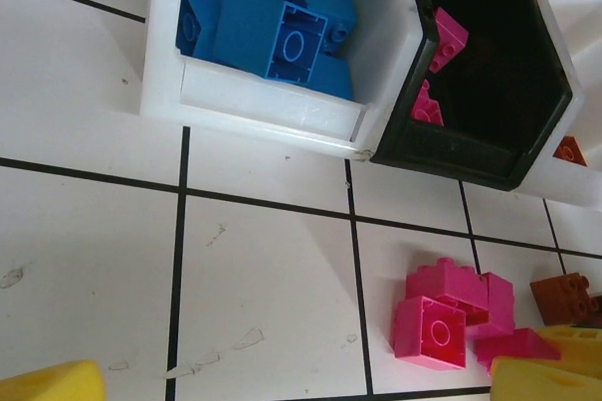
<question>Sweeping across the picture rightward, which of the pink lego at pixel (x=428, y=331) or the glossy blue brick at pixel (x=269, y=38) gets touched last?</question>
<answer>the pink lego</answer>
<question>If the glossy blue brick at pixel (x=269, y=38) tows the pink lego at pixel (x=428, y=331) behind it, which way is the pair heading in the image, left or right?</question>
<answer>left</answer>
<question>Printing this photo line by line beginning at the top, would the glossy blue brick at pixel (x=269, y=38) start printing later than the pink lego at pixel (x=428, y=331)?</question>
<answer>no</answer>
<question>If detections are sorted by top-left-origin y in descending order, which comes first, the glossy blue brick at pixel (x=269, y=38) or the pink lego at pixel (x=428, y=331)?</question>
<answer>the pink lego</answer>
